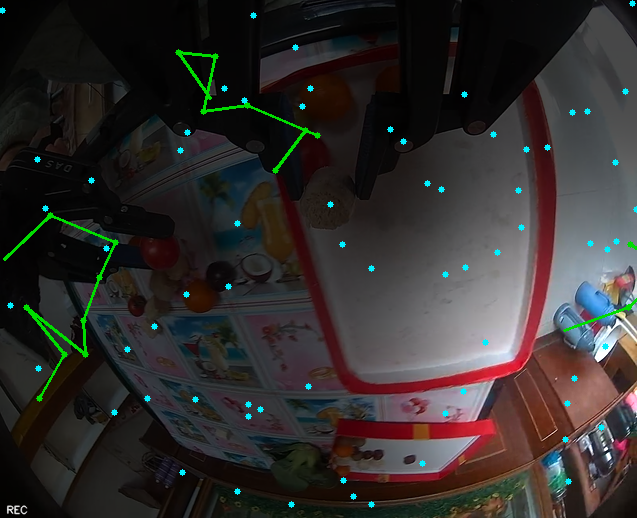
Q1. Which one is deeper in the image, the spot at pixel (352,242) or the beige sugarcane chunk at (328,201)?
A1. spot at pixel (352,242)

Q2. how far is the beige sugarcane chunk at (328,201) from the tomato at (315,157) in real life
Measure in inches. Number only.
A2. 2.5

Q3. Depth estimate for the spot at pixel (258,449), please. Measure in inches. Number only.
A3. 16.2

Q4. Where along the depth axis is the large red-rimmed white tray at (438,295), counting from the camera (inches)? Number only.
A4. 7.9

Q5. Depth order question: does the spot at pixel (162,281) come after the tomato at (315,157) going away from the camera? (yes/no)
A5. Yes.

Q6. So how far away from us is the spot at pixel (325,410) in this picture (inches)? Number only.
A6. 11.9

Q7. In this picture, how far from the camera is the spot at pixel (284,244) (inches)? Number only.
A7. 8.3

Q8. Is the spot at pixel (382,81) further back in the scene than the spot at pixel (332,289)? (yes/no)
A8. No.

